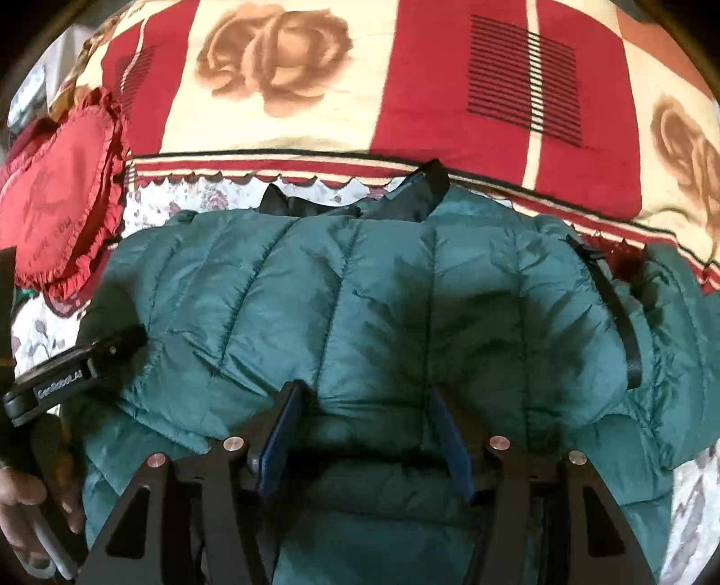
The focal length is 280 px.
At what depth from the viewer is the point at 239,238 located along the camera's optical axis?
0.537 ft

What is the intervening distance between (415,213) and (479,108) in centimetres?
12.2

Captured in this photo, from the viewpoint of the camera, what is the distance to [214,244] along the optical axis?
165 mm

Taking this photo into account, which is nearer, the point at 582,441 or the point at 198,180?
the point at 582,441

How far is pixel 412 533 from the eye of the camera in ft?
0.255

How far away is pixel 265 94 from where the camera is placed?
199 millimetres

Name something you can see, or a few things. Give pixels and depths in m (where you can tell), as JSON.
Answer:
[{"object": "teal quilted jacket", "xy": [360, 306], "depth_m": 0.124}, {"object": "rose-print bedcover", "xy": [405, 81]}]

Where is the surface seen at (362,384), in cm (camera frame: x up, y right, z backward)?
(-2.6, 0.0, -10.9)

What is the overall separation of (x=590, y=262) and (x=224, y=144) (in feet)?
1.101

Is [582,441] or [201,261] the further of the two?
[201,261]

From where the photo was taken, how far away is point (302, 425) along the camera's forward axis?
0.348 feet

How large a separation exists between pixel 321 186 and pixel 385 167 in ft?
0.211

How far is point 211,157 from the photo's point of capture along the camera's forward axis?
23.3cm

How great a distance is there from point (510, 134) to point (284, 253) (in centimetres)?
21.4

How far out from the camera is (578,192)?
179 mm

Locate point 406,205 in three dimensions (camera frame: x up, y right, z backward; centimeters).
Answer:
(8.8, 3.4, -20.1)

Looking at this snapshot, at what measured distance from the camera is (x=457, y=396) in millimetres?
105
